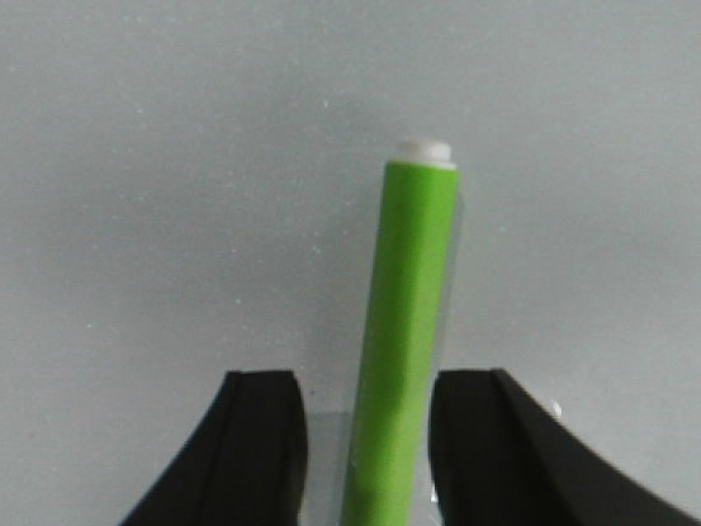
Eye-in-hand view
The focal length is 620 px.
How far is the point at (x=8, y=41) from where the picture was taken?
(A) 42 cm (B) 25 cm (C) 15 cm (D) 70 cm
C

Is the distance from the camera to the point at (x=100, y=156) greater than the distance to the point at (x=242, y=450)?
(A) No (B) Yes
B

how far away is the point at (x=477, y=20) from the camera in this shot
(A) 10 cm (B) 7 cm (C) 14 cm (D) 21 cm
C

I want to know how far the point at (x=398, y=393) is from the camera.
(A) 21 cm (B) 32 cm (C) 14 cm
C

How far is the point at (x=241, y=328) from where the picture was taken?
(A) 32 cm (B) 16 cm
B

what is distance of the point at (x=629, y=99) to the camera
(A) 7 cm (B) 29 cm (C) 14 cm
C

